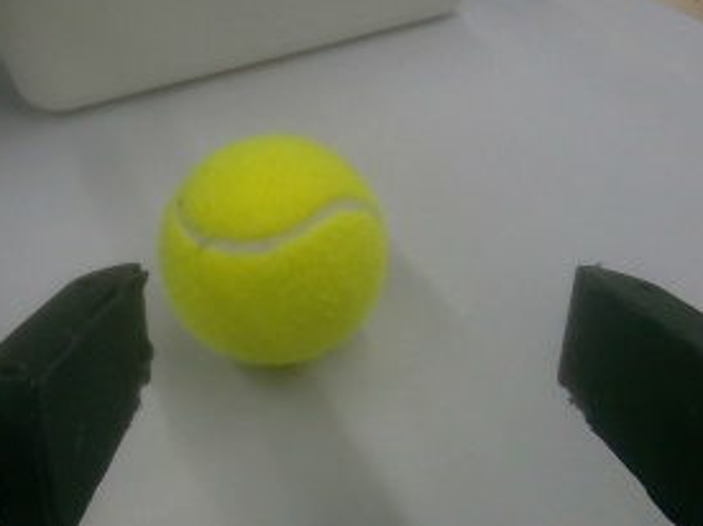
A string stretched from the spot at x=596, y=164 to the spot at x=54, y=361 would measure 0.256 metres.
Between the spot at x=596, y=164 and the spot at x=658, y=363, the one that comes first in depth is the spot at x=658, y=363.
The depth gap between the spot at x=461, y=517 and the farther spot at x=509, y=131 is 0.122 metres.
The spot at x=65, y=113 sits 0.255 metres from the camera.
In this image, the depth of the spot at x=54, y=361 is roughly 0.063 metres.
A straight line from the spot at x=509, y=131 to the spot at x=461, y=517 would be 0.187 metres long.
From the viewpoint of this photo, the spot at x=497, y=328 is 0.197 metres away.
